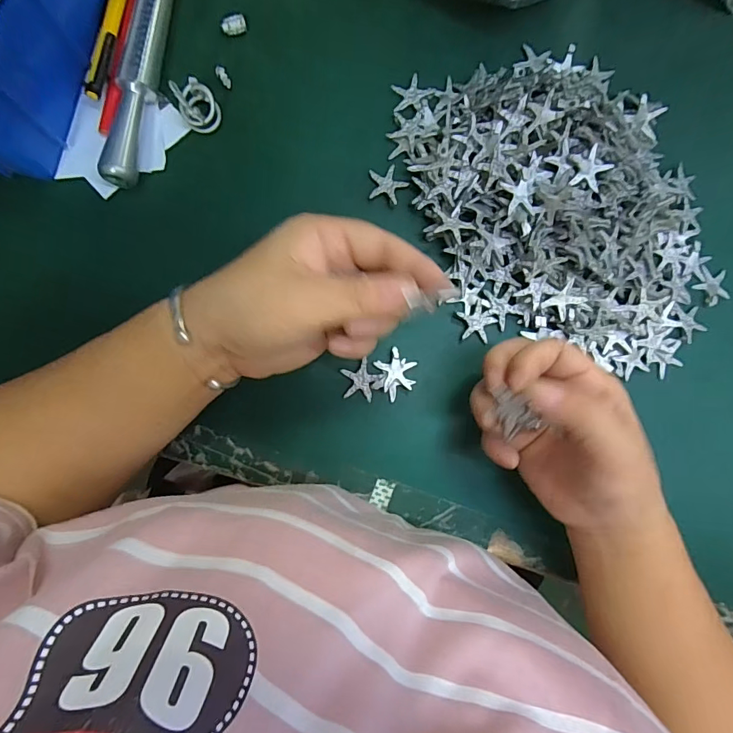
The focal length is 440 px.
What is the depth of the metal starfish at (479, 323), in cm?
30.3
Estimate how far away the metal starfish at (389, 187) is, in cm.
30.0
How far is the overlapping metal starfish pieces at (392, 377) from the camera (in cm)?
29.6
